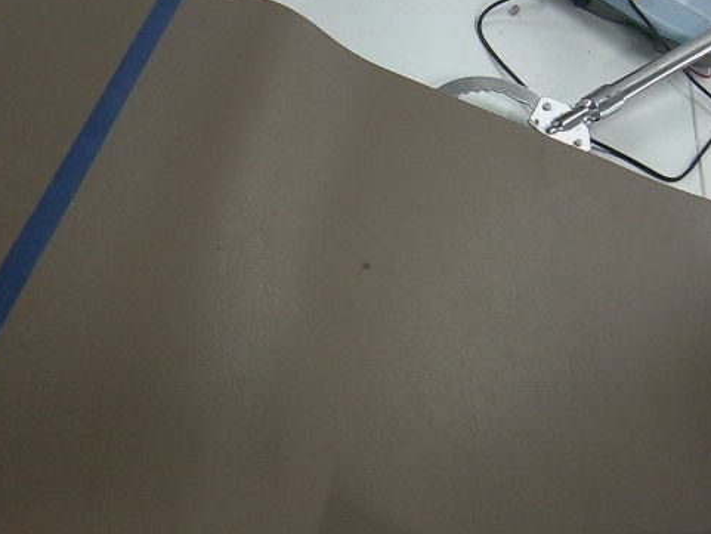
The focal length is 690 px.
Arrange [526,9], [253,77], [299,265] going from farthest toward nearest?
[526,9] > [253,77] > [299,265]

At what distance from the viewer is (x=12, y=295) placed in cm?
23.5

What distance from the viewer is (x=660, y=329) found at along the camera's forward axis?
32.3 centimetres

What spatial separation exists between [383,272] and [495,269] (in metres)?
0.055

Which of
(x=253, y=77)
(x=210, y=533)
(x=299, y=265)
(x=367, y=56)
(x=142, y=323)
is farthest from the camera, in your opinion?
(x=367, y=56)

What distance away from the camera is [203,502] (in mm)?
224

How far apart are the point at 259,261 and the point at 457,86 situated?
28.5cm

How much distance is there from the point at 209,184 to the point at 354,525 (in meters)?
0.142

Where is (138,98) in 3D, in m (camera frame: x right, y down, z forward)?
(-0.092, -0.071, 0.289)

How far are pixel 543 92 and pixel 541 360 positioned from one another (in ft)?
1.067

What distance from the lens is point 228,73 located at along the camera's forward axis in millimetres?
311

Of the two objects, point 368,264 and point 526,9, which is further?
point 526,9

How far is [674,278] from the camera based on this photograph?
342mm

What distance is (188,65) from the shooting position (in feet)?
1.003

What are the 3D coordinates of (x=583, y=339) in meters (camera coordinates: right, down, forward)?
(0.101, 0.032, 0.305)

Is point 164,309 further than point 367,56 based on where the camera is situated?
No

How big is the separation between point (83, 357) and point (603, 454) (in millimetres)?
203

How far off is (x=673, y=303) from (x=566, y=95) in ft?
0.910

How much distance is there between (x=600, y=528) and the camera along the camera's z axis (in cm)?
26.5

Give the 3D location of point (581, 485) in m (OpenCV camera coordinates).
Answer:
(0.089, 0.086, 0.271)

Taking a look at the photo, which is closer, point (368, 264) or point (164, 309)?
point (164, 309)

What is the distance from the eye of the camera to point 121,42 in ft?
0.984

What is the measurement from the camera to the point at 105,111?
0.281 meters
